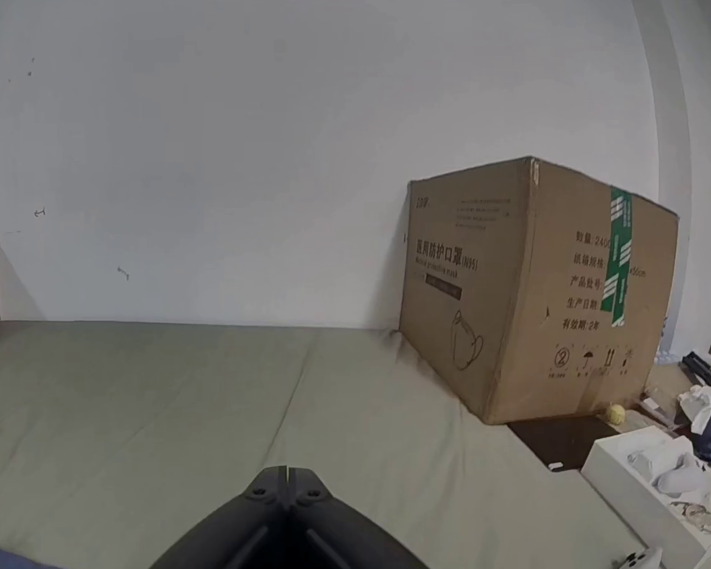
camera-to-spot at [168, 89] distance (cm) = 91
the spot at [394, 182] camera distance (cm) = 112
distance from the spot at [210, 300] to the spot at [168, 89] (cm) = 71
